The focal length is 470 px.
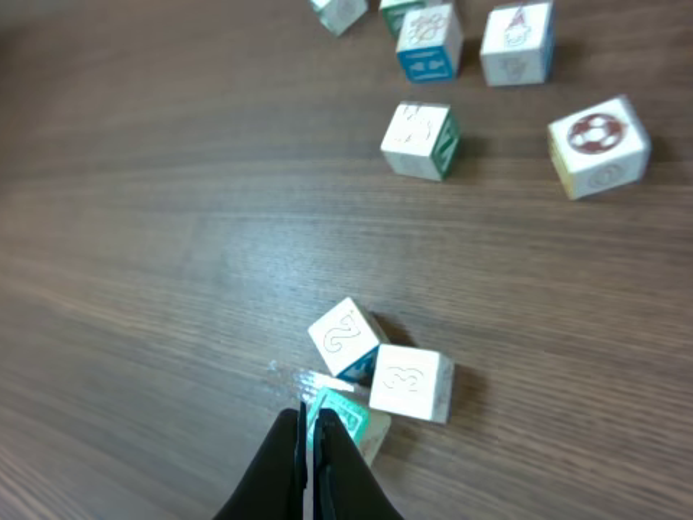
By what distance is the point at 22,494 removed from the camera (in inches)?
13.12

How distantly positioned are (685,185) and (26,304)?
495 mm

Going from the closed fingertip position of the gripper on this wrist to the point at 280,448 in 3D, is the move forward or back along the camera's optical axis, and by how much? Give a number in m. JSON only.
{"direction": "back", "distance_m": 0.022}

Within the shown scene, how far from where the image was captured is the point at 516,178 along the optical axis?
10.15 inches

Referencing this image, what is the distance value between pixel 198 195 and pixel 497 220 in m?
0.224

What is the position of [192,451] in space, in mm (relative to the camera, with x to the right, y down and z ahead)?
(-96, 119, 284)

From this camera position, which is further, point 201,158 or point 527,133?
point 201,158

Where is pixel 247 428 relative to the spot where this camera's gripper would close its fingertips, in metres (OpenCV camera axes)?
(-0.051, 0.065, 0.179)

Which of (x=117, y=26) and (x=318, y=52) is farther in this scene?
(x=117, y=26)

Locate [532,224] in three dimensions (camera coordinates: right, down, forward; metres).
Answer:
(0.094, -0.018, 0.246)

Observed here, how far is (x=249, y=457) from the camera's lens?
26.7cm

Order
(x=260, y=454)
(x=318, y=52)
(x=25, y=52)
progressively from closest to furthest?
(x=260, y=454) < (x=318, y=52) < (x=25, y=52)

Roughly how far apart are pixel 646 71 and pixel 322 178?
7.27 inches

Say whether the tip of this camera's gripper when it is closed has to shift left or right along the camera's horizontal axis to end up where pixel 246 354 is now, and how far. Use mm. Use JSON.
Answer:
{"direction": "left", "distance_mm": 56}

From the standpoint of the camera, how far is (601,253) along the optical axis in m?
0.228

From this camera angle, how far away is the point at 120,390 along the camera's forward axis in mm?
326

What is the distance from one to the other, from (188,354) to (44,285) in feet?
0.666

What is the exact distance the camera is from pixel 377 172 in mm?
297

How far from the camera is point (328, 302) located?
0.280 meters

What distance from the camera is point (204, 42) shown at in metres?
0.428

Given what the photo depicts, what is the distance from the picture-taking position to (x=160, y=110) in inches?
16.60

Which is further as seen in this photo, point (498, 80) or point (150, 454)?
point (150, 454)

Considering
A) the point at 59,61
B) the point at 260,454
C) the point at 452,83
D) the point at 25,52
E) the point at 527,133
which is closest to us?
the point at 260,454

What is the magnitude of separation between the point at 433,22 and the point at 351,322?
18.3 cm

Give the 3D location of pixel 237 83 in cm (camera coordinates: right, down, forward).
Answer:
(-9.2, -14.9, 38.7)

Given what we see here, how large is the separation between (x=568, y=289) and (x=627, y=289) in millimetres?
23

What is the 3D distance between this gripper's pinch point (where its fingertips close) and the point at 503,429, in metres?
0.154
